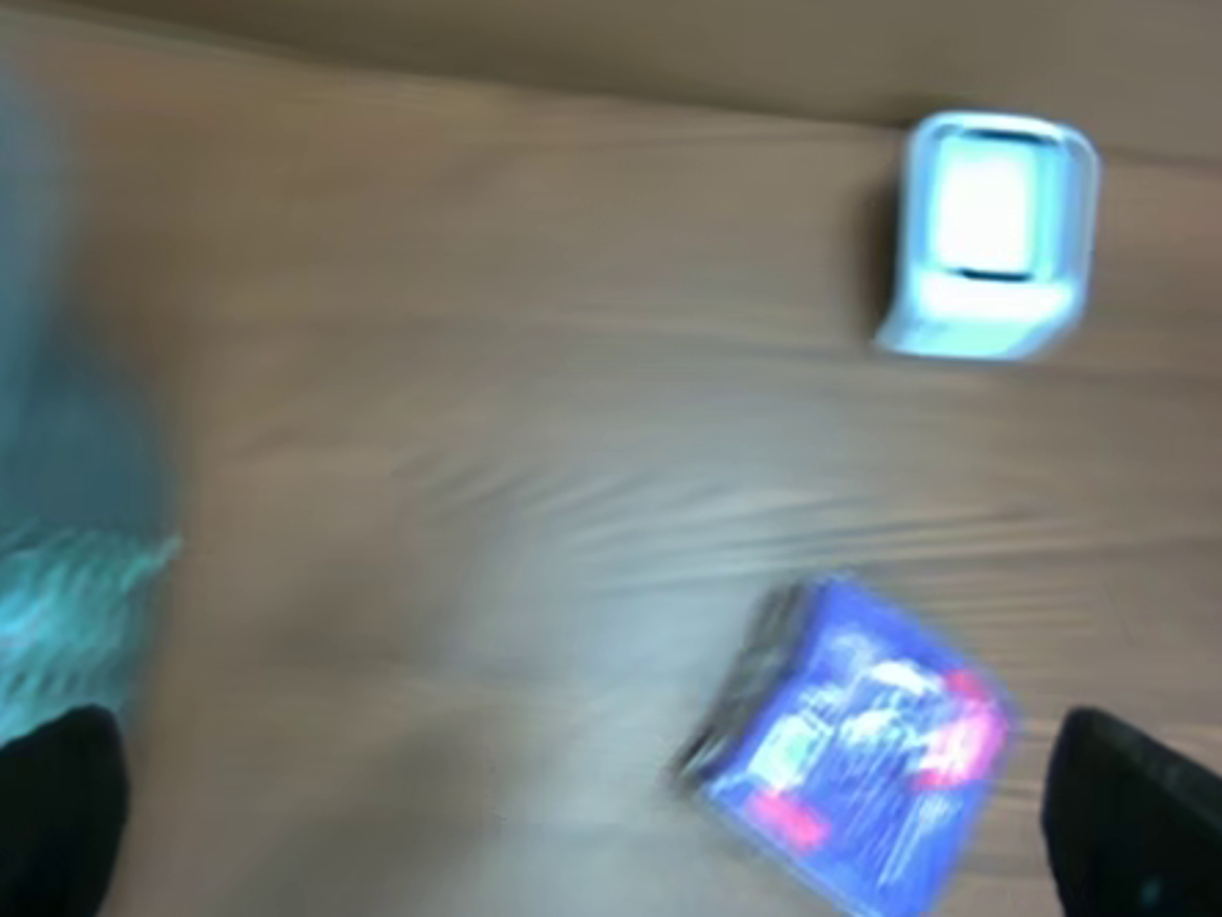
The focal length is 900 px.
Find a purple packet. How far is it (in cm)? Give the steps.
Pixel: (846, 750)
Edge pixels: (780, 858), (930, 633)
Span in the image = √((930 - 780)² + (858 - 633)²) = 270 px
True span ≈ 13.2 cm
Distance = focal length · true span / span in the image = 900 · 13.2 / 270 = 44.0 cm
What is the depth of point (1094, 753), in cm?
8.2
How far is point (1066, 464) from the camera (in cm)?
54.3
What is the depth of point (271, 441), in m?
0.507
